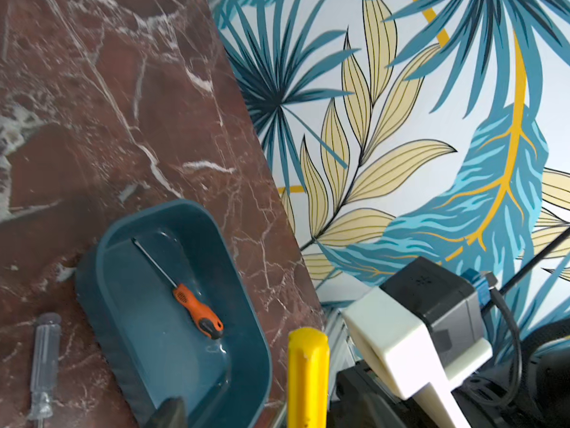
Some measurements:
how far ahead of the gripper tips is the orange screwdriver at <206, 321> along its axis
Round it. Tell me briefly. -> Looks like 24 cm.
Please report the left/right offset of the orange screwdriver at <206, 321> from the gripper. Round it. Tell me briefly. -> Just about 8 cm left.
